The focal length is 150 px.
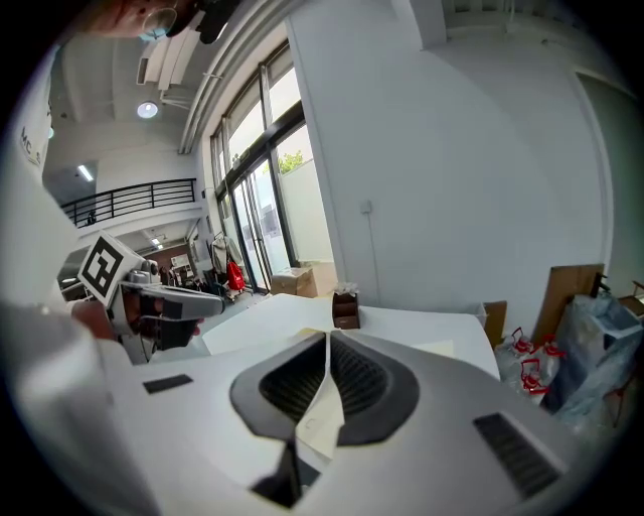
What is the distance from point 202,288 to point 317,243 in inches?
154.77

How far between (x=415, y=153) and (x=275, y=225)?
6.764 feet

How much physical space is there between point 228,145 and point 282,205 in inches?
106.10

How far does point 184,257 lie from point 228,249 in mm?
2576

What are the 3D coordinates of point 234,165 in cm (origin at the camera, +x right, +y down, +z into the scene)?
(-179.8, -183.7, 250.8)

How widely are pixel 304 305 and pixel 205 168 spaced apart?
494.2cm

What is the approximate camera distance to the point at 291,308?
82.4cm

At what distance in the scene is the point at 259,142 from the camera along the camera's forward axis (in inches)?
77.22

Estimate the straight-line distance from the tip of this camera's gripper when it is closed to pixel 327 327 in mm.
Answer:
550

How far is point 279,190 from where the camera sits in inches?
80.16

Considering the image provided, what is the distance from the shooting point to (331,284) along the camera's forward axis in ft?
6.329

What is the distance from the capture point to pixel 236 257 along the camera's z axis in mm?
3108

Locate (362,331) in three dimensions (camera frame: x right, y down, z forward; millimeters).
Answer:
(140, 273, 527)

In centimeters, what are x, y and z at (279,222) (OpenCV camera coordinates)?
(-68.3, -53.1, 218.3)

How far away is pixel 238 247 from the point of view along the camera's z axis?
326.3 cm

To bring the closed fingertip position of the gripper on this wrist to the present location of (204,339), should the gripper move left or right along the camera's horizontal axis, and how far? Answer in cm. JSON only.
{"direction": "left", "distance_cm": 61.0}

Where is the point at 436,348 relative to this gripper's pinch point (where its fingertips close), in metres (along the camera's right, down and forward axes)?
(0.282, 0.171, 0.188)

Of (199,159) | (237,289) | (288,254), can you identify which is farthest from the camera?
(199,159)

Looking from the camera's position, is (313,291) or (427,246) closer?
(427,246)

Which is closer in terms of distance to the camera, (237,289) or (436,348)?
(436,348)

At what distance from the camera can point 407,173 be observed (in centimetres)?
85.9

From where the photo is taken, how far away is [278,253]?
2.443 metres

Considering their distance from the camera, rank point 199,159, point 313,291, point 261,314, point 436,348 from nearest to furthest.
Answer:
point 436,348, point 261,314, point 313,291, point 199,159

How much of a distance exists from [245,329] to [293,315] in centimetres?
25.9

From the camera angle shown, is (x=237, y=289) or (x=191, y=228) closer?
(x=237, y=289)

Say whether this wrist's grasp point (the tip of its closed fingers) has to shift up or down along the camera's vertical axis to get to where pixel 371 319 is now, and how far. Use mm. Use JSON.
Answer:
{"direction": "down", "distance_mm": 200}

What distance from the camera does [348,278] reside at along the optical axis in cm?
134.7
